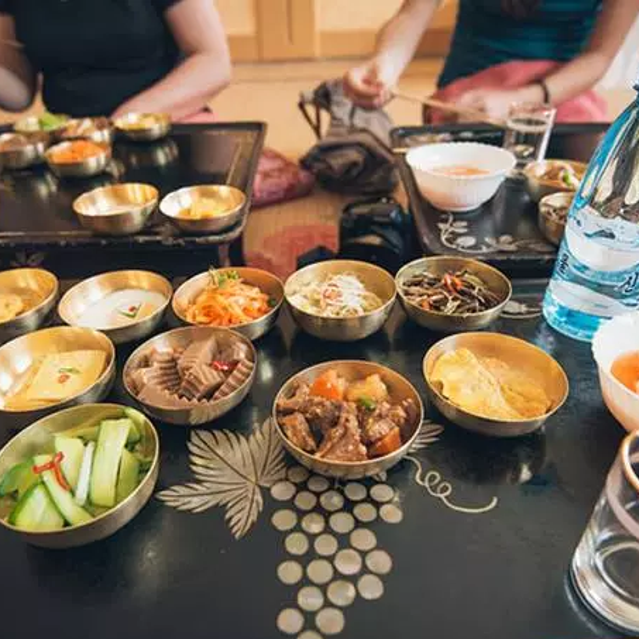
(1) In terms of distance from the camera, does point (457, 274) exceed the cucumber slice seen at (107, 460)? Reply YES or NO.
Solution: YES
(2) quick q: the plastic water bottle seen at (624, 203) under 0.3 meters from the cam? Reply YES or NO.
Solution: NO
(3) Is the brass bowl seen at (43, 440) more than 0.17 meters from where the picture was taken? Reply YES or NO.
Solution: YES
